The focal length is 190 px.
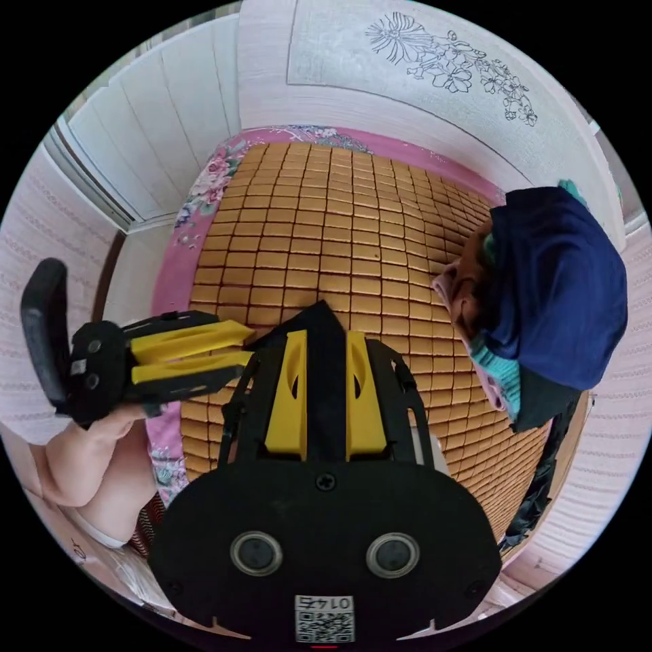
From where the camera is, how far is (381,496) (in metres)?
0.040

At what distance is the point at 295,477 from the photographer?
1.78 inches

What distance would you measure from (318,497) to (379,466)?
0.020m

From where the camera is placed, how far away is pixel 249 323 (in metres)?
0.232

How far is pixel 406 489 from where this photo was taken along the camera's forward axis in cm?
4.1

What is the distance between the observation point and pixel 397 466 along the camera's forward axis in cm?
4.7

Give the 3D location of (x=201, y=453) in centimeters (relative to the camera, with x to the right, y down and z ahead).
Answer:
(-16.7, 16.4, 20.0)

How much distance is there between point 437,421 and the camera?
242mm

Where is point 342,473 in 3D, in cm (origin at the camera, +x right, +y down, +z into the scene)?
(0.6, 4.0, 4.6)

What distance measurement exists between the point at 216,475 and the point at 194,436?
0.235 metres

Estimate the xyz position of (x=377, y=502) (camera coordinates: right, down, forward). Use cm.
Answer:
(1.5, 4.6, 3.8)

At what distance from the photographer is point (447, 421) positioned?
0.800 feet

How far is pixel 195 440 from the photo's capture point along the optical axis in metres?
0.203

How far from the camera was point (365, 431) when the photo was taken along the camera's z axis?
0.208ft

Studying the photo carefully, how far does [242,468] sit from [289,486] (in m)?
0.015
